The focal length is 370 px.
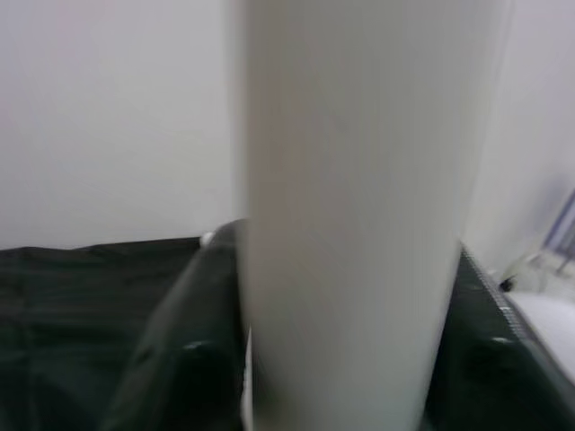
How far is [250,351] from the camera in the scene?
0.211 feet

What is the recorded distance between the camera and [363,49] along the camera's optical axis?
52 mm

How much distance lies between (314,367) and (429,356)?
1.9 centimetres

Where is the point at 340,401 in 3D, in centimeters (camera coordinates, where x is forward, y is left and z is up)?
(5.9, -0.8, -3.0)

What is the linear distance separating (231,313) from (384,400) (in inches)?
1.13

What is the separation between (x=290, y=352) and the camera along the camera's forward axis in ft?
0.19

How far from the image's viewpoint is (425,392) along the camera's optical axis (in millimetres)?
62

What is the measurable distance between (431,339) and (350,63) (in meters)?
0.04

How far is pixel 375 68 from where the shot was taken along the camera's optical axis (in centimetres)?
5.3

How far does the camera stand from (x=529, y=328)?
0.06m

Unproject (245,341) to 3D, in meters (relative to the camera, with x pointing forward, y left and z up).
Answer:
(0.064, 0.008, -0.022)

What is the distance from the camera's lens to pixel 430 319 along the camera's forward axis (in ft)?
0.19

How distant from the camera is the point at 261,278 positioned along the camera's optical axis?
5.9 centimetres

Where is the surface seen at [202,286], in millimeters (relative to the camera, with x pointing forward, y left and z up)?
(61, 15, -12)

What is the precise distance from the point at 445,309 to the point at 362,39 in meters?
0.04

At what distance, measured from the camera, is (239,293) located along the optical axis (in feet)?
0.21
